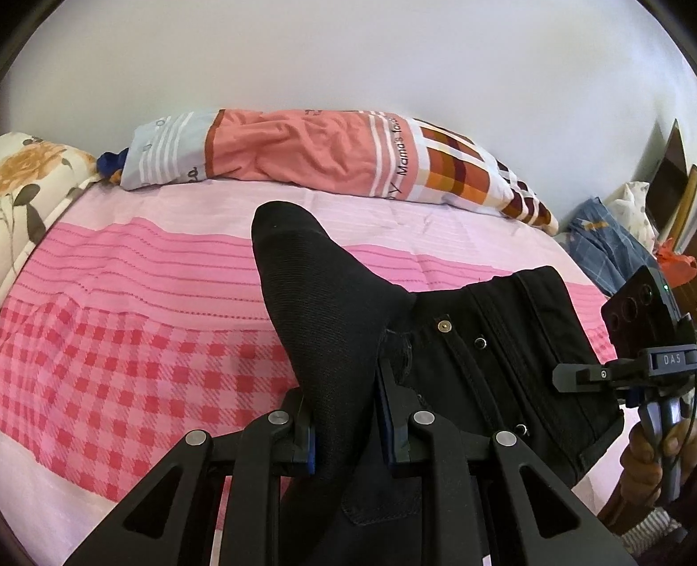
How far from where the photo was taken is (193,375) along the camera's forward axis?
176 mm

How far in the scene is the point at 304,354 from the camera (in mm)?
92

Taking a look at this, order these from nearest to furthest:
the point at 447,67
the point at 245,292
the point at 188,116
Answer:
1. the point at 245,292
2. the point at 188,116
3. the point at 447,67

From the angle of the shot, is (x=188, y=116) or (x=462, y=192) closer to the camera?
(x=188, y=116)

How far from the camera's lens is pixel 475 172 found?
18.77 inches

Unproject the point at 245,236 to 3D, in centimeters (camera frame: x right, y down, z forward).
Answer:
(-12.1, -5.6, 30.6)

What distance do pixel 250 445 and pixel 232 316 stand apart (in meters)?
0.185

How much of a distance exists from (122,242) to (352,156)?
0.354 meters

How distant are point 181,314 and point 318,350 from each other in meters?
0.186

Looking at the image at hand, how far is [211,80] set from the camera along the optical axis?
36.3 centimetres

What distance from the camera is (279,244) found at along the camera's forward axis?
4.46 inches

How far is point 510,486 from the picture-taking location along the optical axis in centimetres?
4.4

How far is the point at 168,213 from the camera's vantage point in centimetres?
29.8

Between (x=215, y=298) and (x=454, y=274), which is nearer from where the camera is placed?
(x=215, y=298)

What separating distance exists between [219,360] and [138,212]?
0.256 m

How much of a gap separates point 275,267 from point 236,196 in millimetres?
306

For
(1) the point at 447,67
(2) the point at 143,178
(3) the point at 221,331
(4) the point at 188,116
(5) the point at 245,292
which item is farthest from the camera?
(1) the point at 447,67

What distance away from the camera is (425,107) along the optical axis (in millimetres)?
493

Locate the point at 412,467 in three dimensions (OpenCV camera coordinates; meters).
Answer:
(0.018, 0.050, 0.062)

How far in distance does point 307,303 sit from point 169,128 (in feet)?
1.451

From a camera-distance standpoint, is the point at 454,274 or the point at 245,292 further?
the point at 454,274

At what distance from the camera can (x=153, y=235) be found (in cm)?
26.1

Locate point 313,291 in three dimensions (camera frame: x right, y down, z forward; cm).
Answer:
(-1.3, 0.3, 10.2)
